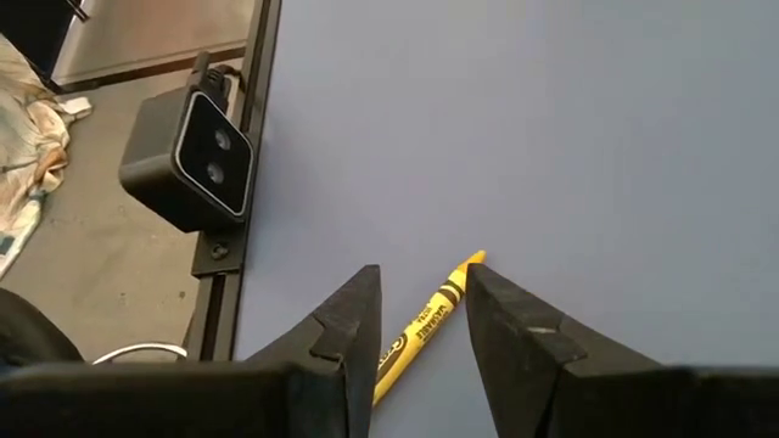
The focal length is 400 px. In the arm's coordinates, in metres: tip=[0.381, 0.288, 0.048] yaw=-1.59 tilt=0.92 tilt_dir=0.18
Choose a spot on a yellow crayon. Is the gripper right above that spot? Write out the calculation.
Yellow crayon: at (424, 327)
Going straight down, the gripper lands at: (445, 324)
Error right in the image ~ -0.007 m
Error up in the image ~ -0.001 m
Image right, in the arm's axes = (cos(yaw), sin(yaw)) = (cos(-1.59), sin(-1.59)) = (-0.019, -1.000)
Image up, in the arm's axes = (-sin(yaw), cos(yaw)) = (1.000, -0.019)
Move = error right * image right + error up * image up = -0.007 * (-0.019, -1.000) + (-0.001) * (1.000, -0.019) = (-0.001, 0.007) m
Goal = tip + move = (0.381, 0.288) + (-0.001, 0.007) = (0.380, 0.295) m
Length of the move = sqrt((-0.001)**2 + 0.007**2) = 0.007 m
Lined up (within 0.02 m)? 0.007 < 0.02, so yes
